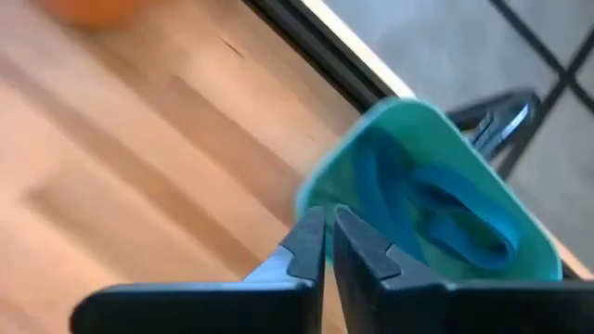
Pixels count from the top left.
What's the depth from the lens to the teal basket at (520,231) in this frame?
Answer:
7.2 inches
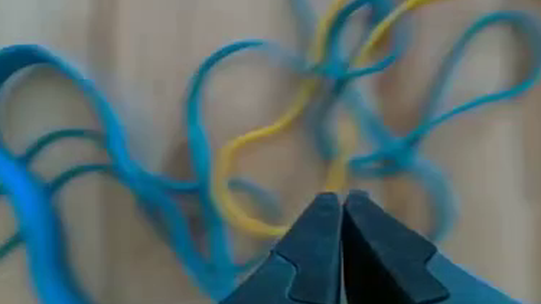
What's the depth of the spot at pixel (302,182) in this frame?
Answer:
6.0 inches
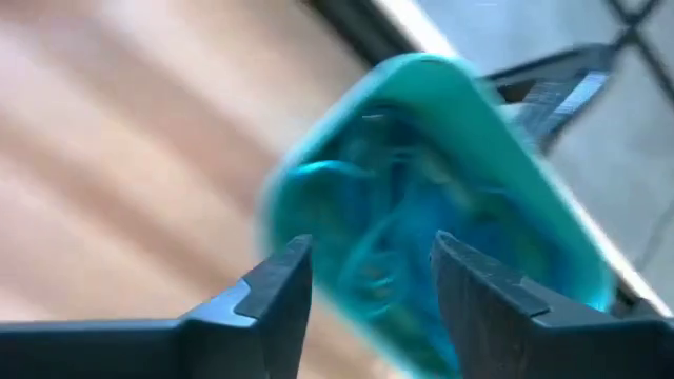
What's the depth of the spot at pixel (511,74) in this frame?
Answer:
8.8 inches
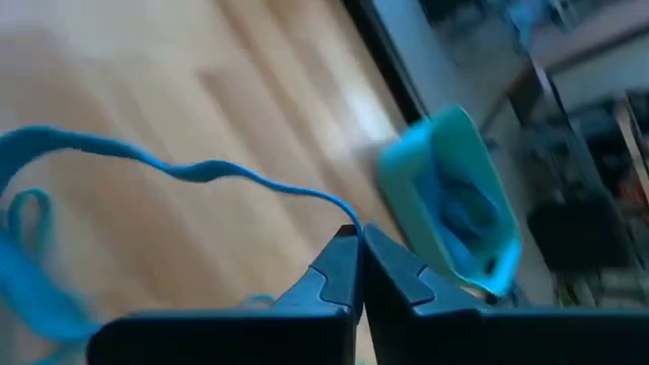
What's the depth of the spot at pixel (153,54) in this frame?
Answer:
7.3 inches
